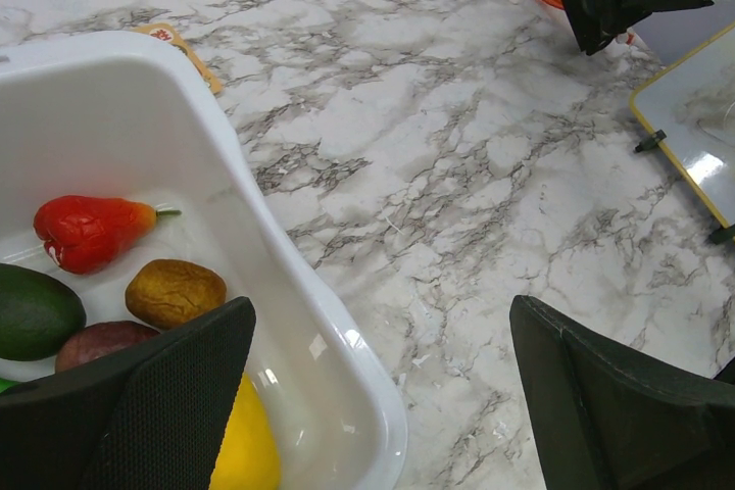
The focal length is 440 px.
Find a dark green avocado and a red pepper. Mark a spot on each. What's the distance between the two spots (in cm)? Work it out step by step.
Dark green avocado: pixel (17, 309), depth ≈ 27.6 cm
Red pepper: pixel (94, 231), depth ≈ 31.0 cm
Gap across the image ≈ 5.7 cm
Depth gap = 31.0 − 27.6 = 3.4 cm
Distance = √(gap across the image² + depth gap²) = √(5.7² + 3.4²) = 6.6 cm
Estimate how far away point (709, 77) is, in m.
0.555
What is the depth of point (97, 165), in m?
0.319
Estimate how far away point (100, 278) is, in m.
0.344
